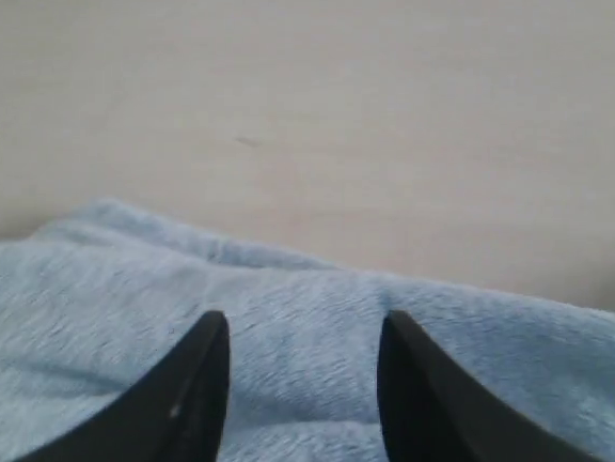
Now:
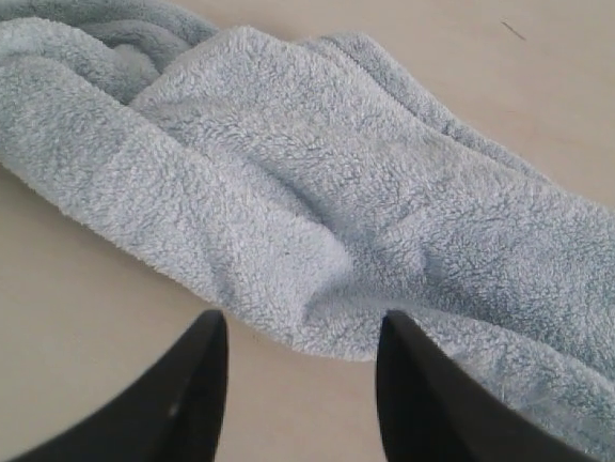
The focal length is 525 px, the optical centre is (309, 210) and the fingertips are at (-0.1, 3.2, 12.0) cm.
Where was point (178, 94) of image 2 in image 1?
out of view
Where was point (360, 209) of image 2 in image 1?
[128, 366]
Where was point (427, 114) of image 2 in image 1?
[191, 243]
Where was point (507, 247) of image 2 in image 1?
[281, 343]
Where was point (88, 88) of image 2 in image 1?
out of view
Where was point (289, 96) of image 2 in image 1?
[28, 289]
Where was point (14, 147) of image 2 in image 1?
out of view
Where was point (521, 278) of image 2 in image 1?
[307, 366]
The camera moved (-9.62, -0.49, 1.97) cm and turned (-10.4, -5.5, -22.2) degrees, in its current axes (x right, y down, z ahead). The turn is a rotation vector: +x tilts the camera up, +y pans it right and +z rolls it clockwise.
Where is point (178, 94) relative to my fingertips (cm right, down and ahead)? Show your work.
Match in image 1: out of view, so can't triangulate
Estimated depth ≈ 23.7 cm
Right of the camera = (x − centre x) × depth / focal length = (178 − 309) × 23.7 / 525 = -5.9 cm
Down from the camera = (y − centre y) × depth / focal length = (94 − 210) × 23.7 / 525 = -5.2 cm
From the fingertips = (right, down, depth) − fingertips = (-5.9, -5.2, 23.7) − (-0.1, 3.2, 12.0) = (-5.8, -8.4, 11.7) cm
Would closing now pinch that exact spot? no
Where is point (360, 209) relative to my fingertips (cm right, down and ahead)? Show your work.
Match in image 1: (128, 366)
Lens distortion: small
With the camera's turn undone = (128, 366) rotated by (10.4, 5.5, 22.2) degrees = (160, 200)
Shift in x = 160 − 360 = -200 px
Pixels from centre = 160 − 309 = -149 px
Depth = (focal length × move right − pixels from centre × move ahead) / shift = (525 × (-9.62) − (-149) × 1.97) / (-200) = (-5050.5 − (-293.53)) / (-200) = -4756.97 / (-200) = 23.8 cm
Right of the camera = (x − centre x) × depth / focal length = (360 − 309) × 23.8 / 525 = 2.3 cm
Down from the camera = (y − centre y) × depth / focal length = (209 − 210) × 23.8 / 525 = 0.0 cm
From the fingertips = (right, down, depth) − fingertips = (2.3, 0.0, 23.8) − (-0.1, 3.2, 12.0) = (2.4, -3.2, 11.8) cm
Would closing now pinch that exact spot? no
